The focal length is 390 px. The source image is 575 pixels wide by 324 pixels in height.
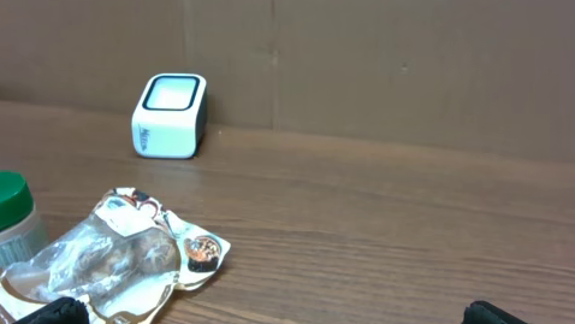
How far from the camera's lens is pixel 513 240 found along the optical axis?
403 mm

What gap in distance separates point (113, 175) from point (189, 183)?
0.10m

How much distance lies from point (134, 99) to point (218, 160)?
254 millimetres

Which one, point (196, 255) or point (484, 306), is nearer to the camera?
point (484, 306)

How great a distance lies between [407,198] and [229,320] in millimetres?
265

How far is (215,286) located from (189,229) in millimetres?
56

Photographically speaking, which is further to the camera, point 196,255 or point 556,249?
point 556,249

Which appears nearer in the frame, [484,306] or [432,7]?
[484,306]

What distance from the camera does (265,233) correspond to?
403mm

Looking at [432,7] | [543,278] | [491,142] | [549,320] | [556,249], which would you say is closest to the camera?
[549,320]

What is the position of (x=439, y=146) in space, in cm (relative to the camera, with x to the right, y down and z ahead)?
(22.8, -2.3, 59.4)

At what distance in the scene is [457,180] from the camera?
1.673 ft

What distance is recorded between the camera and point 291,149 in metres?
0.58

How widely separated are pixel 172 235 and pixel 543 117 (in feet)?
1.67

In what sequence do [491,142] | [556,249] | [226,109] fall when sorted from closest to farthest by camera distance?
1. [556,249]
2. [491,142]
3. [226,109]

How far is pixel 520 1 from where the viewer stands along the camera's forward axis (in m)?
0.49

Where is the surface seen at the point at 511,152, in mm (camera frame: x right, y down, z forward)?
(325, -14, 572)

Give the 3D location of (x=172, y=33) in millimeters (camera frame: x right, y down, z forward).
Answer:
(-182, -203, 618)

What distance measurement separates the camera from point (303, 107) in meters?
0.62

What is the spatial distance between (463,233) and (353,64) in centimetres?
28.2

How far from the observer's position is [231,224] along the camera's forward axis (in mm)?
414

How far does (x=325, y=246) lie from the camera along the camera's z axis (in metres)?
0.39

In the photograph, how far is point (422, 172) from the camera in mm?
525
